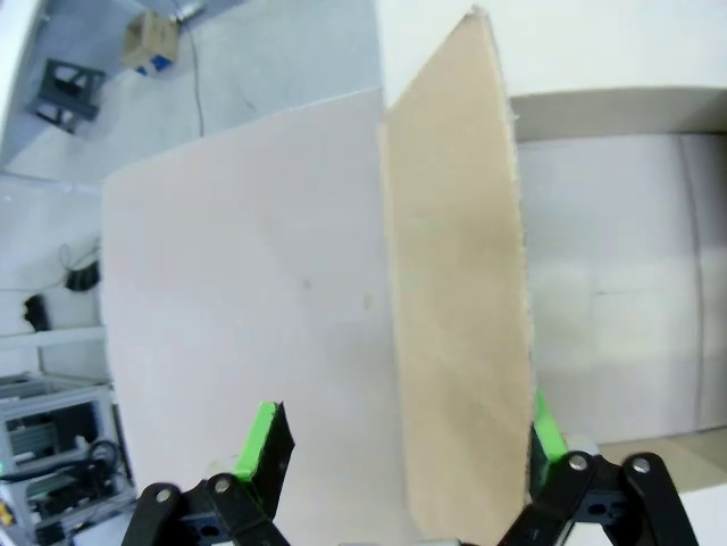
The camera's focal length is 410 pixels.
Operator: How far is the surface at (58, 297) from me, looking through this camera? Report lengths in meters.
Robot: 1.734
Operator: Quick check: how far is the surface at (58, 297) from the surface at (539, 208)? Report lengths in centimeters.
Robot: 229.4
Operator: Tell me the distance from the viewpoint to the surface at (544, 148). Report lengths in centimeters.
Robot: 29.2
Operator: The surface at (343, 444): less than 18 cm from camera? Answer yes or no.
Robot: No.
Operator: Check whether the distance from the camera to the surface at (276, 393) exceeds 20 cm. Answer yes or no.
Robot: Yes.
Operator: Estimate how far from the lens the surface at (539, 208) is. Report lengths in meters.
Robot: 0.297
